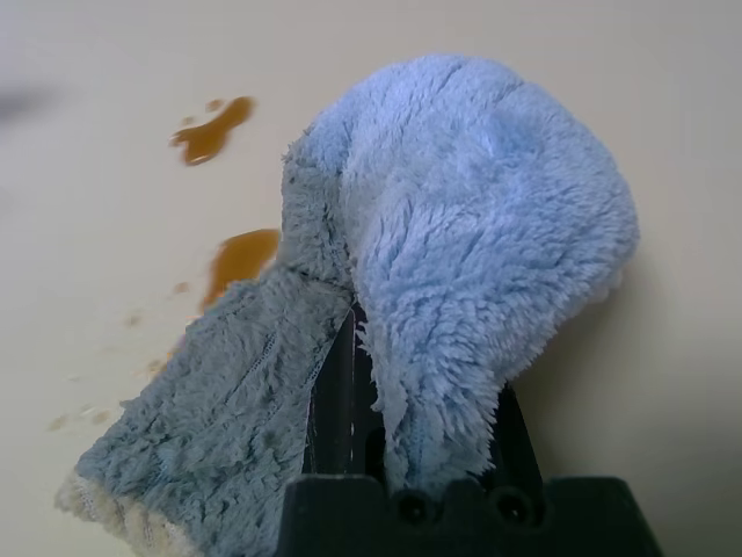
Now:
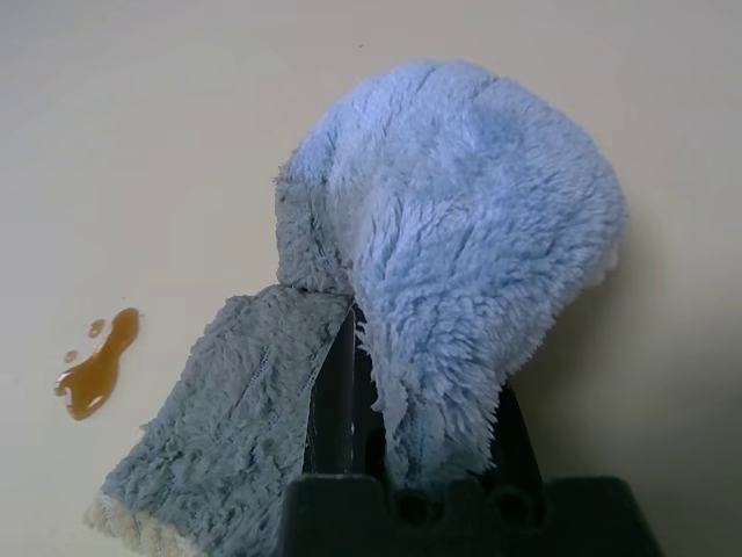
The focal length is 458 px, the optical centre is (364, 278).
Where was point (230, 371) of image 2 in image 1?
moved
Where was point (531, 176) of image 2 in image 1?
moved
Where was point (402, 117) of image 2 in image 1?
moved
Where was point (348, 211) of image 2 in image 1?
moved
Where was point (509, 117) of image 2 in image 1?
moved
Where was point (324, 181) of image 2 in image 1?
moved
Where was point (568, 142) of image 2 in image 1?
moved
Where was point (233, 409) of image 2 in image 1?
moved
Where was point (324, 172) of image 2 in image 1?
moved
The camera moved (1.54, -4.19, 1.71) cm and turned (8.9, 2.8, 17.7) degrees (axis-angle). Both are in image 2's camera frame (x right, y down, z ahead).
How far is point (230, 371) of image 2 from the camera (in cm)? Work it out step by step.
In image 1: it moved, so can't triangulate
Depth ≈ 10.9 cm
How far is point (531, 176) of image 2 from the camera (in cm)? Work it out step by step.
In image 1: it moved, so can't triangulate
Depth ≈ 8.2 cm
